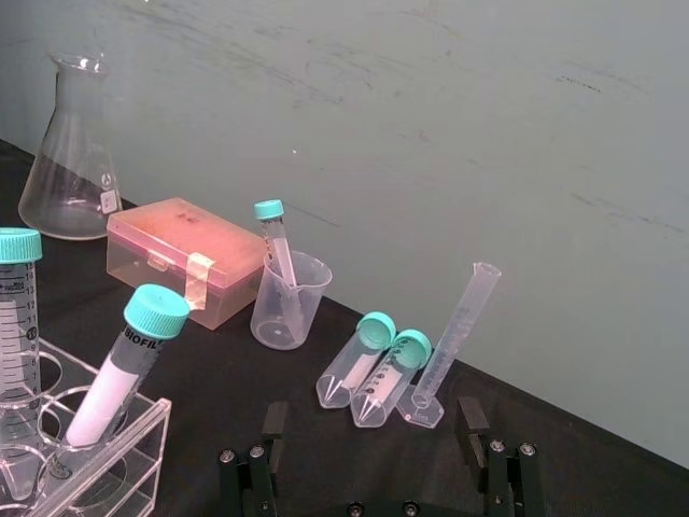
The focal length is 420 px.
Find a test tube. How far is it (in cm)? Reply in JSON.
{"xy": [348, 371], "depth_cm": 35.3}
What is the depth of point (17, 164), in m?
0.481
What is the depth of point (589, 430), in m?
0.416
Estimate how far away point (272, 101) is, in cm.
67.1
